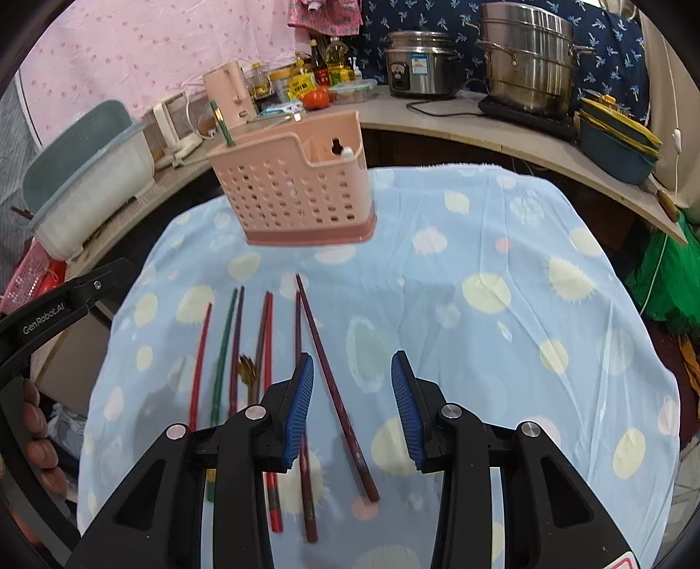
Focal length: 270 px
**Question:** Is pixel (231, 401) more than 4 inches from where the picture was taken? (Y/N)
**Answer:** Y

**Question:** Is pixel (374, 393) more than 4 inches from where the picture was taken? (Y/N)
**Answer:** Y

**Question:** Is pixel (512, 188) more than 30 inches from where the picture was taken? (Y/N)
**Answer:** N

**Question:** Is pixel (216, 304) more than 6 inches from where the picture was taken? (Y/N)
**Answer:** Y

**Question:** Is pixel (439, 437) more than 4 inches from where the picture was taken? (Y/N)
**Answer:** N

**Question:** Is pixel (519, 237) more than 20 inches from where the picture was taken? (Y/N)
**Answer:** N

